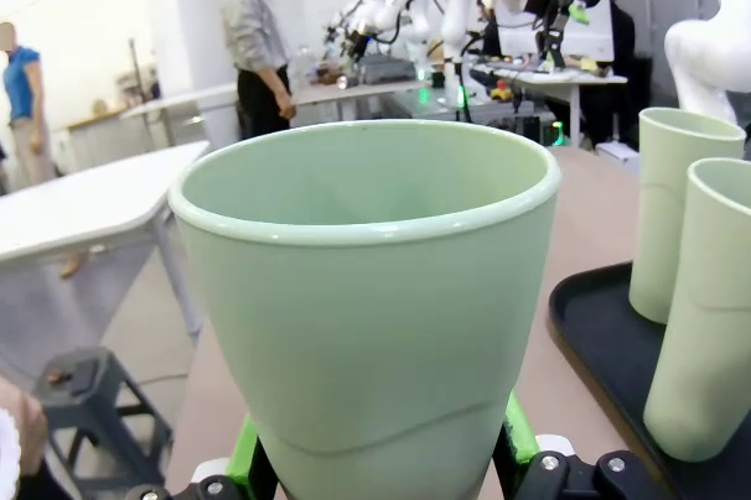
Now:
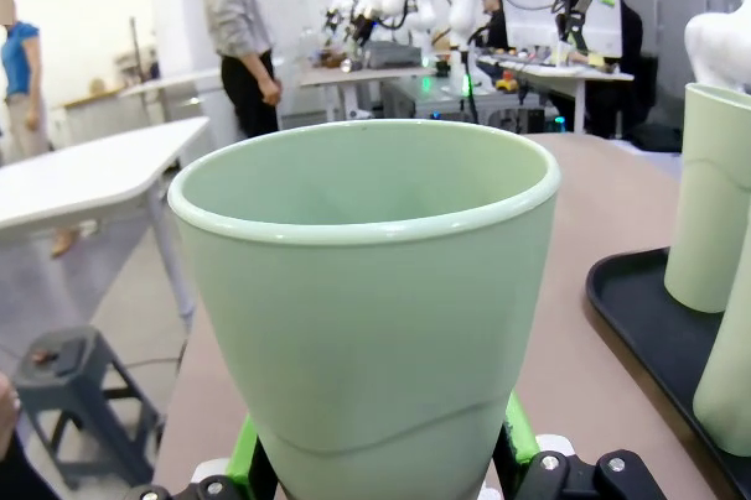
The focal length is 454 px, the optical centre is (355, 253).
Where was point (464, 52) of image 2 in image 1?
[457, 64]
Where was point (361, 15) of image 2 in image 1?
[355, 31]
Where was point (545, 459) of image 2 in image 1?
on the gripper
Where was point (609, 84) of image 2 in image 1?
[603, 88]
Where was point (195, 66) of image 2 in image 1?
[196, 85]
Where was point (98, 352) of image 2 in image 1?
[111, 371]
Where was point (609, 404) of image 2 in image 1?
[563, 413]
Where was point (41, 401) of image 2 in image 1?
[57, 420]
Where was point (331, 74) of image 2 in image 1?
[328, 91]
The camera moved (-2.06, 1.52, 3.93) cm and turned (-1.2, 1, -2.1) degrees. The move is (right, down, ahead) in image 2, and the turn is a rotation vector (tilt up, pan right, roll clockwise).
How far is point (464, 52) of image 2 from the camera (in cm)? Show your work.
Match in image 1: (457, 64)
Lens distortion: too large to triangulate
Estimated depth ≈ 179.3 cm
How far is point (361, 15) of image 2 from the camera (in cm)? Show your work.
Match in image 1: (355, 31)
Lens distortion: too large to triangulate
Estimated depth ≈ 188.7 cm
